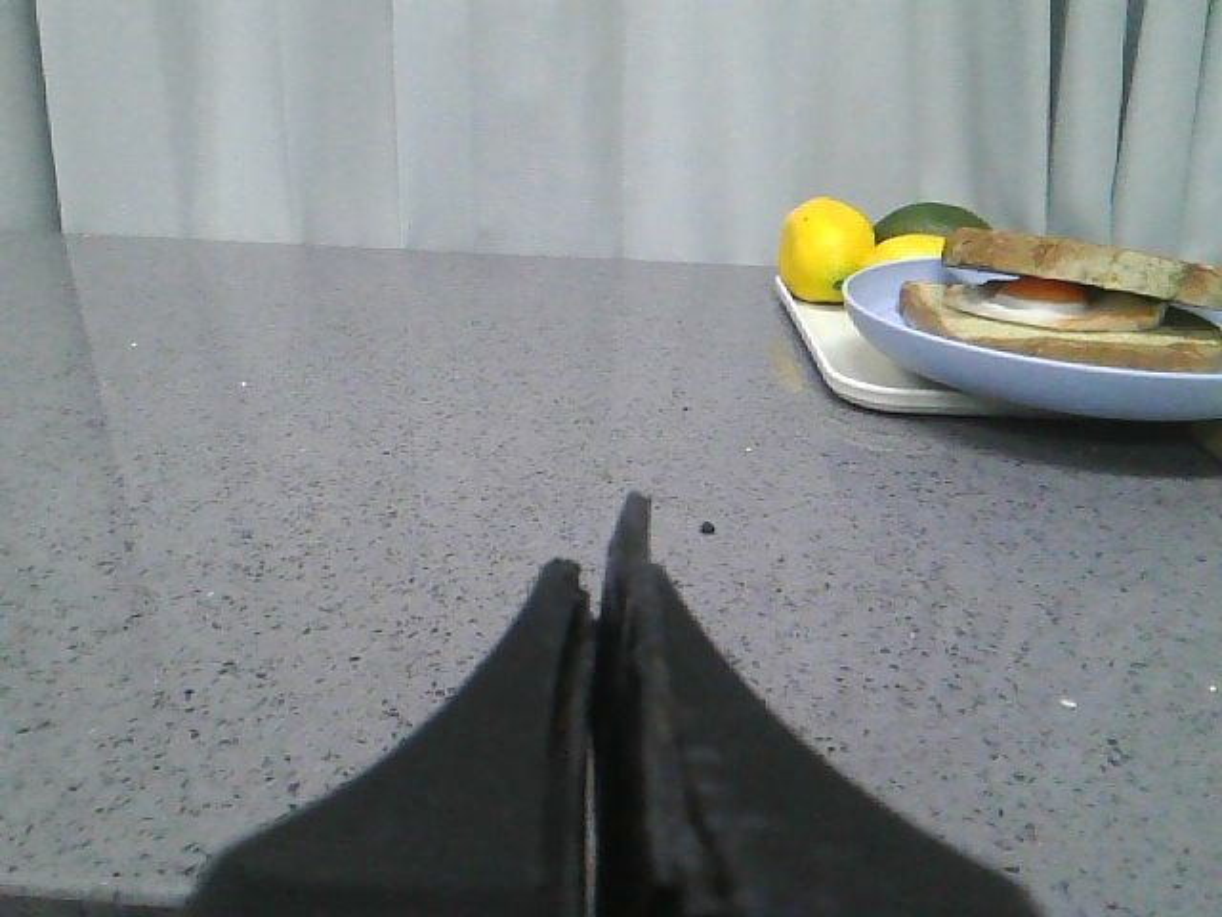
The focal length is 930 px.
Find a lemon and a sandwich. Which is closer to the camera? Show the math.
Lemon: at (825, 234), depth ≈ 61.8 cm
Sandwich: at (1075, 300), depth ≈ 45.3 cm
Depths: 45.3 < 61.8
Closer: sandwich
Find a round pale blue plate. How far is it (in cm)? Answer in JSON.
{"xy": [1062, 386], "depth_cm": 38.5}
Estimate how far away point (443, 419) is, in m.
0.43
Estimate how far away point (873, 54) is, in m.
0.72
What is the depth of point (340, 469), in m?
0.38
